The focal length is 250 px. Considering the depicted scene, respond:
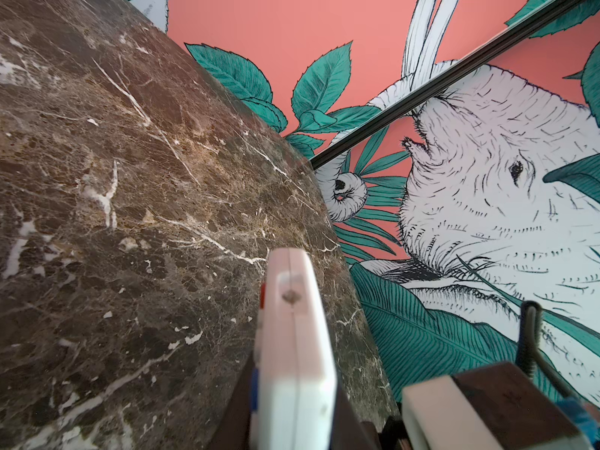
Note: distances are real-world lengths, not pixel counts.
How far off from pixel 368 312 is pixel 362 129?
55.2 centimetres

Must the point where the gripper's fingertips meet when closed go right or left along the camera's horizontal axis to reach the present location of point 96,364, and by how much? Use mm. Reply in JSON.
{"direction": "left", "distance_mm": 136}

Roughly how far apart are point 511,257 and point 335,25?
649 mm

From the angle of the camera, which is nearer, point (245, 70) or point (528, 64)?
point (245, 70)

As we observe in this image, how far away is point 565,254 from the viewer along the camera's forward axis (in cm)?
59.1

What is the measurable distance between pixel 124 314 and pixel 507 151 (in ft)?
2.82

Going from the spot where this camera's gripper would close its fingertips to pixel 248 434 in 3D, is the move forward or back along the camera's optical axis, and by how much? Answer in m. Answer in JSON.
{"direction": "back", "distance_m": 0.032}

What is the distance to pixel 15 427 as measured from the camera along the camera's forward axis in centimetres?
13.1

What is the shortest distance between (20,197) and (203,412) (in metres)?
0.21

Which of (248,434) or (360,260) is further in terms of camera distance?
(360,260)

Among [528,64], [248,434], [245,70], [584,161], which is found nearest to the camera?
[248,434]

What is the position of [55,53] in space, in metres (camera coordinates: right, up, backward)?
(-0.240, 0.156, -0.228)

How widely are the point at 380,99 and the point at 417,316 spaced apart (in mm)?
602

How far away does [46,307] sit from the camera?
0.520 feet

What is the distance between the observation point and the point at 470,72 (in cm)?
74.7

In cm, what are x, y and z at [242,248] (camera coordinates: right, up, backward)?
(-8.5, -3.1, -36.0)

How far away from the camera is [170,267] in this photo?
0.25 meters

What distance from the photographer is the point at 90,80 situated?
251 mm

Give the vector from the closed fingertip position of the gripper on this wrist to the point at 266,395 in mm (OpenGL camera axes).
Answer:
(-1, 17, 45)

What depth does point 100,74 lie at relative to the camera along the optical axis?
265 millimetres

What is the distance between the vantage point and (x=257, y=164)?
51.1 cm

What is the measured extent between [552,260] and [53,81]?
0.90 meters

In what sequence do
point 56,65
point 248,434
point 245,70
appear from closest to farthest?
point 248,434
point 56,65
point 245,70

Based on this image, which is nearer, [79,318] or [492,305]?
[79,318]

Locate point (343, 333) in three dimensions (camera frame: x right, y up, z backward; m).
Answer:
(0.087, -0.209, -0.535)

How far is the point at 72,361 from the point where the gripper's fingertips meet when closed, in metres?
0.16

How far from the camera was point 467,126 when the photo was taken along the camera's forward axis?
2.394 feet
